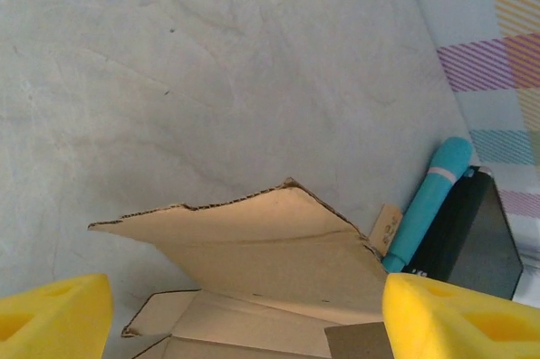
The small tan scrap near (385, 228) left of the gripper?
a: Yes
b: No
b
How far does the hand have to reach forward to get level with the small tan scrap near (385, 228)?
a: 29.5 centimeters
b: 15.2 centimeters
a
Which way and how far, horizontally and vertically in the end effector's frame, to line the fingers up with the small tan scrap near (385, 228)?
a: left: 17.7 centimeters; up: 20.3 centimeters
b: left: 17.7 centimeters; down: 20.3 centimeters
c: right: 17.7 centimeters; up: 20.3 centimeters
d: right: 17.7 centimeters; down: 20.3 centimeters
d
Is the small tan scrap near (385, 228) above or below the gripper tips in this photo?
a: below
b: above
b
